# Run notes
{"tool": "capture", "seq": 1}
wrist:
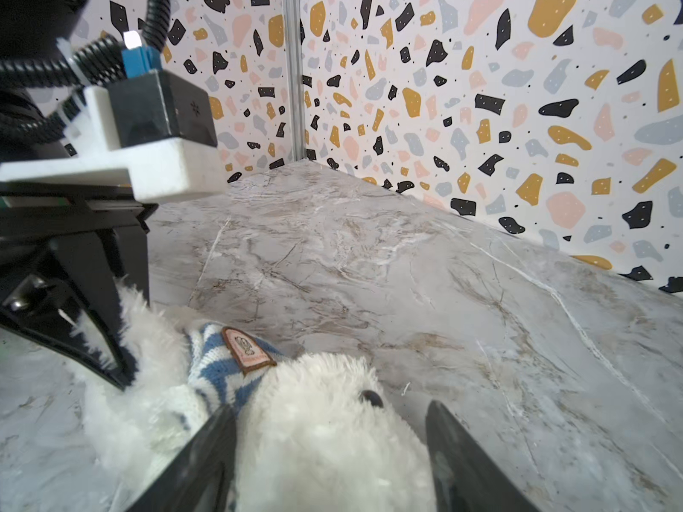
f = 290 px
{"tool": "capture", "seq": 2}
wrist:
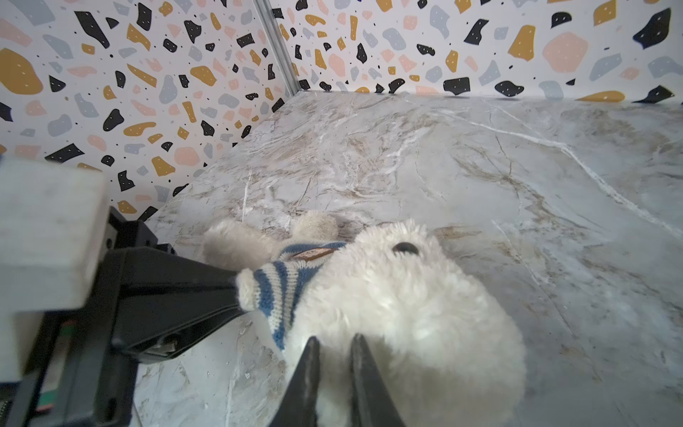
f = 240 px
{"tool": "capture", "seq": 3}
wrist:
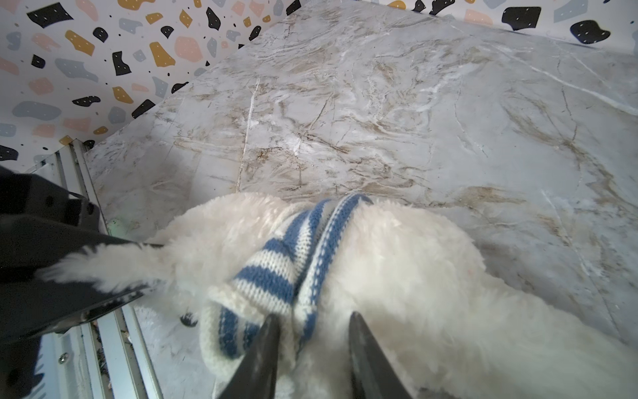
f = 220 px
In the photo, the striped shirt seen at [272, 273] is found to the left of the gripper.
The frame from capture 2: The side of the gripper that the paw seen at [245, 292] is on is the left.
